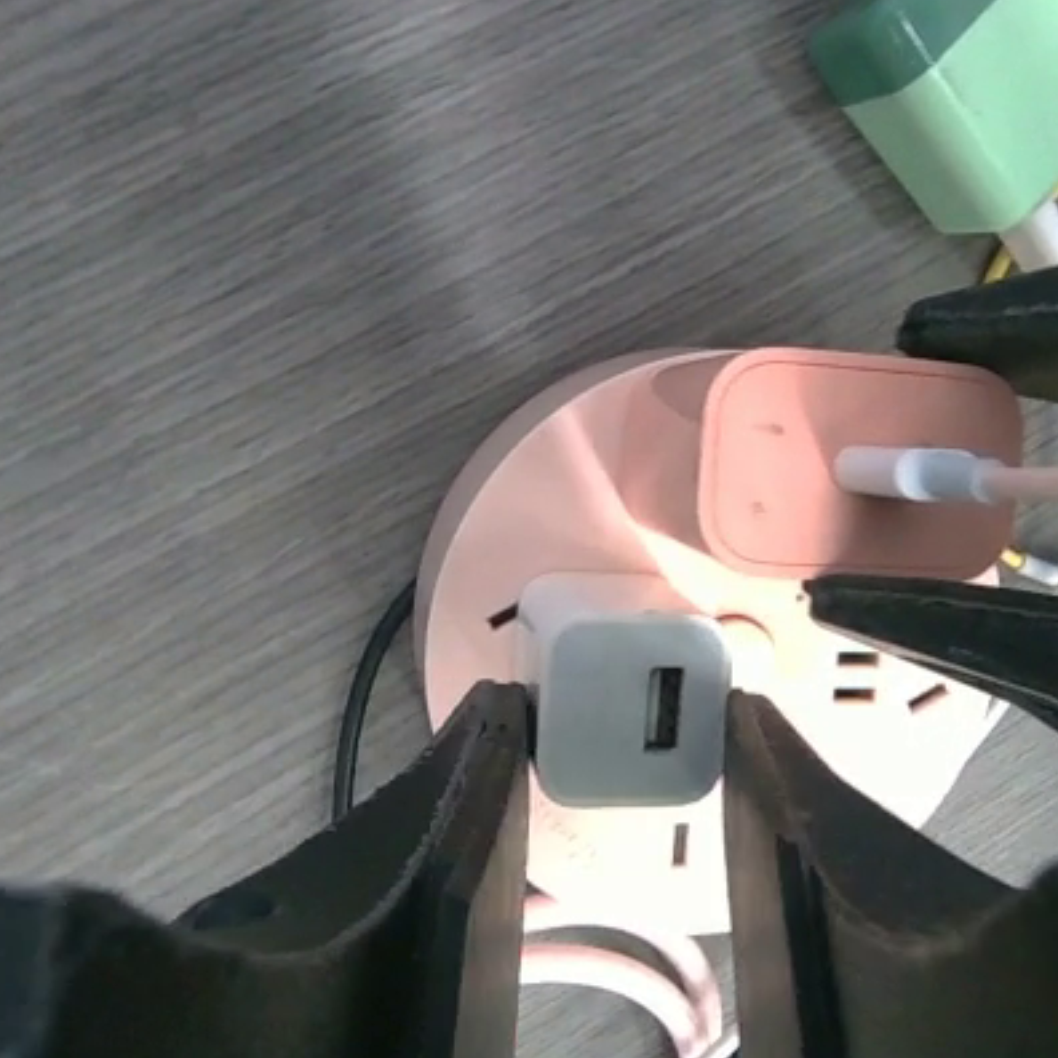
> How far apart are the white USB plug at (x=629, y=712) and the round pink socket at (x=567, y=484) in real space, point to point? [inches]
1.6 in or so.
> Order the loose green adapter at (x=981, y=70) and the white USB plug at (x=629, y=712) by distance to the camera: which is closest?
It looks like the white USB plug is nearer.
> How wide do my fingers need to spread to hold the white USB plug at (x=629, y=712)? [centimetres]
The white USB plug at (x=629, y=712): about 2.6 cm.
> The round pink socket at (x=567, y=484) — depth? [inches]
It's about 6.3 in away.
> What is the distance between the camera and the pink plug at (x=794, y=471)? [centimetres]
Close to 12.4 cm.
